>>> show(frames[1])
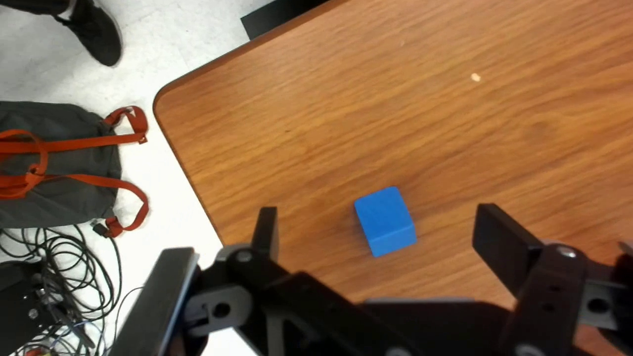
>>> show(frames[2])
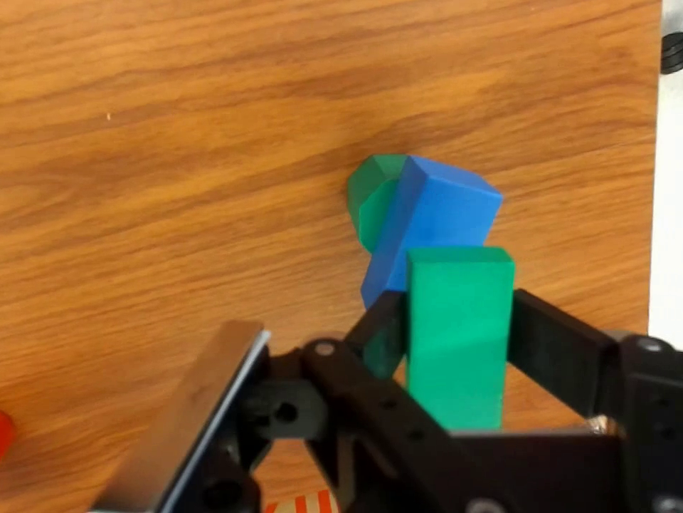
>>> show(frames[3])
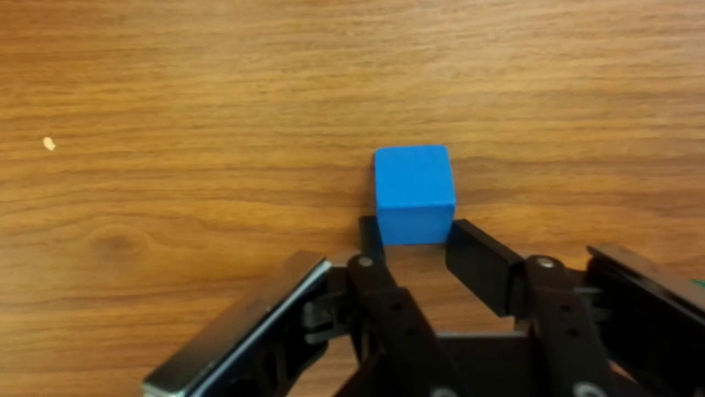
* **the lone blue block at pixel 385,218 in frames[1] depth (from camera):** 21.6 cm
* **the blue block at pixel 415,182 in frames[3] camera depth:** 15.5 cm
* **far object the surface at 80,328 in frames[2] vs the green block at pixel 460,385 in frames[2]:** the surface at 80,328 in frames[2]
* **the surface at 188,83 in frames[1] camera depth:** 21.7 cm
